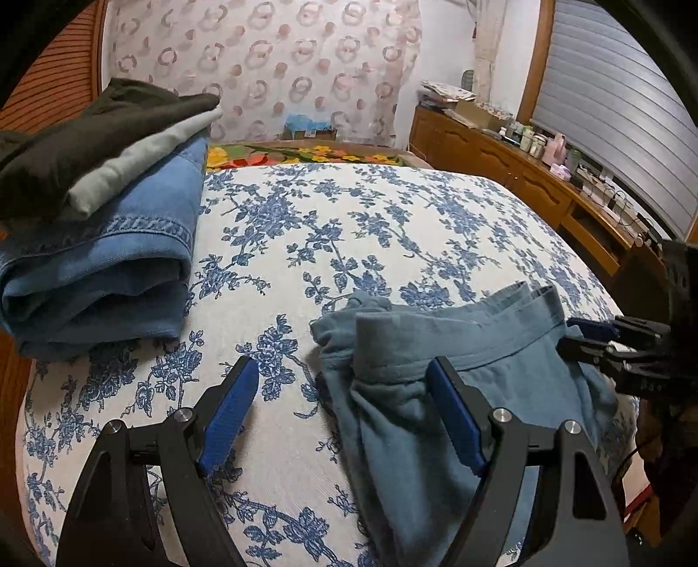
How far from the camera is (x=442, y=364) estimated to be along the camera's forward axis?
102 millimetres

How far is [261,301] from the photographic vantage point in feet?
0.567

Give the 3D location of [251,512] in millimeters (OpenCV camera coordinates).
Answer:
(-41, 99, 89)

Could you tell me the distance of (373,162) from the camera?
109.8cm

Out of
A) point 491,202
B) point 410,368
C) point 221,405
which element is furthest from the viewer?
point 491,202

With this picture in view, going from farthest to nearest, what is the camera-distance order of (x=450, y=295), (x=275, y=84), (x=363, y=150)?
(x=275, y=84), (x=363, y=150), (x=450, y=295)

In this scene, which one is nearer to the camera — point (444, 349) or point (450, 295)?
point (444, 349)

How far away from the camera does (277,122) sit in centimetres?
160.2

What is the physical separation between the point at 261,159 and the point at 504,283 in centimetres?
101.2

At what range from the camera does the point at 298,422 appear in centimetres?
12.4

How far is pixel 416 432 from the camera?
105 millimetres

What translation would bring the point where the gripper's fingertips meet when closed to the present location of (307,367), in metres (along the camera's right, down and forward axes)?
(-0.019, 0.006, 0.016)

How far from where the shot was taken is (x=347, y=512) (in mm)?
95

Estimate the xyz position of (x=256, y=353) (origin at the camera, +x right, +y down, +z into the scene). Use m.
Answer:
(-0.049, 0.034, 0.147)

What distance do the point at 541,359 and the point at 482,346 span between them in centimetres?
6.0

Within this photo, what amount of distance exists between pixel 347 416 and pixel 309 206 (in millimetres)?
207

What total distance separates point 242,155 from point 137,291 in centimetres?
107.6

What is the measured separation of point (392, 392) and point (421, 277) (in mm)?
124

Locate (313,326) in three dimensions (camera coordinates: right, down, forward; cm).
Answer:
(-1.6, 1.7, 14.9)

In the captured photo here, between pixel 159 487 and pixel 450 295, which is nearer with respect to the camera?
pixel 159 487

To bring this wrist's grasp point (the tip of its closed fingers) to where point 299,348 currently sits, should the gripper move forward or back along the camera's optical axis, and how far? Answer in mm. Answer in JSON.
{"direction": "forward", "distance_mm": 23}

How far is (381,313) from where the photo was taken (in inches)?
4.34

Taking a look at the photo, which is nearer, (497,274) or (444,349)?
(444,349)

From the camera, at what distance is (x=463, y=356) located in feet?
0.444

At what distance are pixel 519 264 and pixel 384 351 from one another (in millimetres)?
238

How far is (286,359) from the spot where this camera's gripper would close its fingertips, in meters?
0.036

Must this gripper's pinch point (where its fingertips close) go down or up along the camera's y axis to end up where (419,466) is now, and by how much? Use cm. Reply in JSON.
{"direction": "down", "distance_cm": 4.0}
